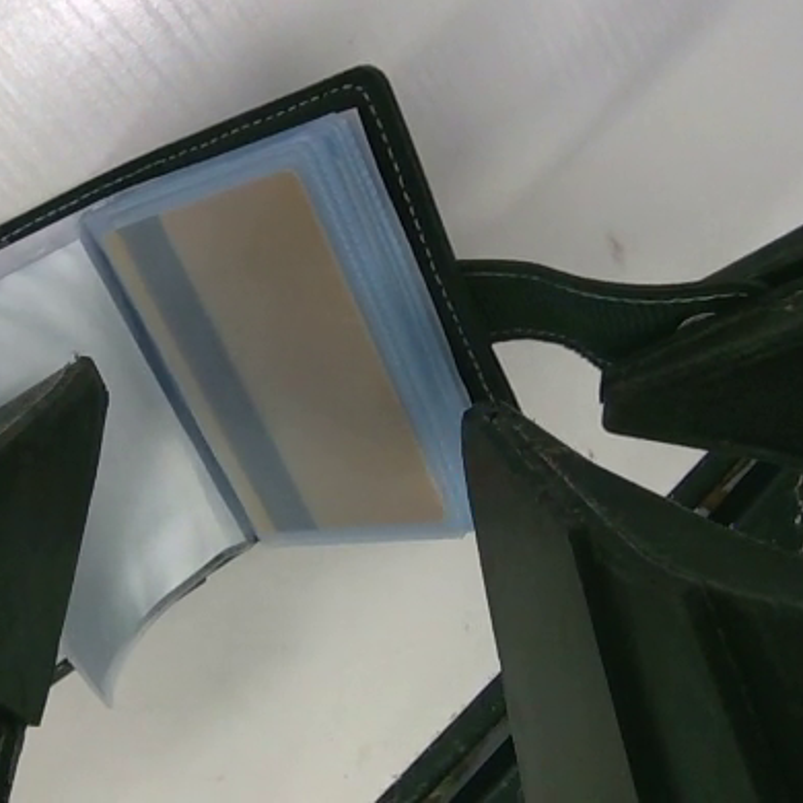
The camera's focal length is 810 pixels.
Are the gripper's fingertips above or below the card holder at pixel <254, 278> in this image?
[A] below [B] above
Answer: A
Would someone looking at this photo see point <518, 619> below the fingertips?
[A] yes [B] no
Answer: A
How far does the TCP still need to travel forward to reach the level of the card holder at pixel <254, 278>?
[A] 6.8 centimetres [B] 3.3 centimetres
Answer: B
